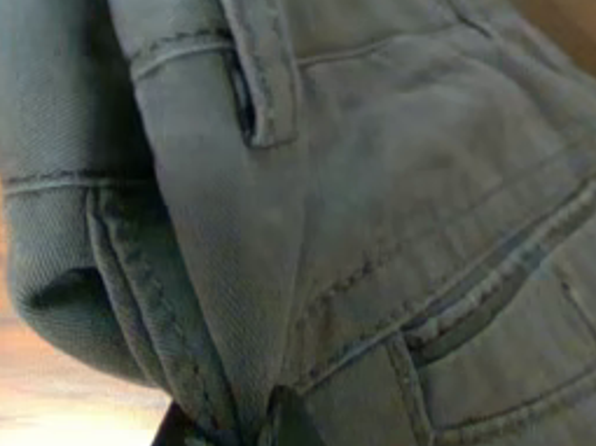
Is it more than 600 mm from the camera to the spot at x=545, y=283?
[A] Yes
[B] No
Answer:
[B] No
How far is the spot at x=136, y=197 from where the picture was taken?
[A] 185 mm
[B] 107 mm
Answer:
[B] 107 mm
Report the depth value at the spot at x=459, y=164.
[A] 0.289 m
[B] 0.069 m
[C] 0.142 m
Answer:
[A] 0.289 m
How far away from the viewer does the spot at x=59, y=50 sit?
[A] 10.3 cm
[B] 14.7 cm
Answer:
[A] 10.3 cm
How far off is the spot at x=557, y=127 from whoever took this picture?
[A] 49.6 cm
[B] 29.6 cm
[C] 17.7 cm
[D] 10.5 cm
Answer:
[B] 29.6 cm
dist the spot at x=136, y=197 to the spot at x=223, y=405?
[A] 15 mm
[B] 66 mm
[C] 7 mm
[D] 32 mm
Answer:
[D] 32 mm
